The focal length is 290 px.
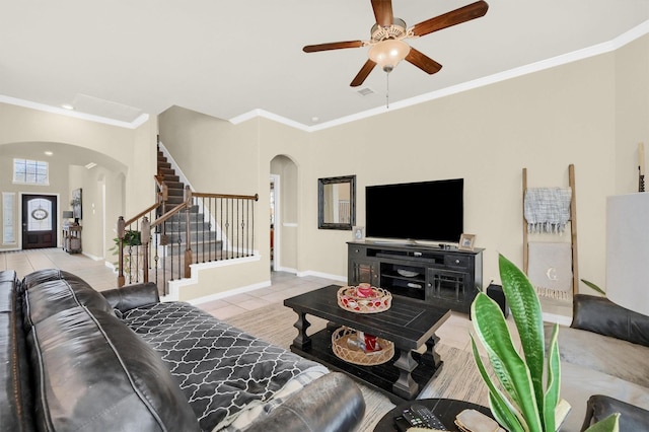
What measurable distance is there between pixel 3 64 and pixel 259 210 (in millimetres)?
3301

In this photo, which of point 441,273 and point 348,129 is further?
point 348,129

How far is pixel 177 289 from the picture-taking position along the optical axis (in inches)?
145

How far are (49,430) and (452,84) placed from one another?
4.39 meters

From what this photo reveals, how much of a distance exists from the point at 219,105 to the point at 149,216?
2366 mm

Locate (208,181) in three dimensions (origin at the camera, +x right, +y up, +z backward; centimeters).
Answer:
(-233, 70, -577)

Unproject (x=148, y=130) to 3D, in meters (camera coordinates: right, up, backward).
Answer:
(-2.95, 1.44, -4.82)

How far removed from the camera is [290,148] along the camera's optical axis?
519 cm

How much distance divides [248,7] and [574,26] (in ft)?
9.40

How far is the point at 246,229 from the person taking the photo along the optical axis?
15.8ft

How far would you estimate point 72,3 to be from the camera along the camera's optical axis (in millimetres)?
2285

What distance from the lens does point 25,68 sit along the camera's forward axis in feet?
10.6

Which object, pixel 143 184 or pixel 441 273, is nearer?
pixel 441 273

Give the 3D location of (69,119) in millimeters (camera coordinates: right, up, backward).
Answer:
(-3939, 1496, -4445)

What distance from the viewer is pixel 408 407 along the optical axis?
3.79 feet

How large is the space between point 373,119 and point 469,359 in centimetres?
358

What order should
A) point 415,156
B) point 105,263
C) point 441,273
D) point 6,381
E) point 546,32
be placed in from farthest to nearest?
point 105,263 → point 415,156 → point 441,273 → point 546,32 → point 6,381

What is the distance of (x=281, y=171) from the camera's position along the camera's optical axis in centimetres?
603

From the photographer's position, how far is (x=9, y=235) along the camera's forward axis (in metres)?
9.57

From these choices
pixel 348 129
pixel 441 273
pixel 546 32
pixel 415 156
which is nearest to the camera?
pixel 546 32

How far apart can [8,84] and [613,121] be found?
22.6 ft

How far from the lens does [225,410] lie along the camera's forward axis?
1145mm

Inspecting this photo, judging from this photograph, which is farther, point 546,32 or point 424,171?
point 424,171
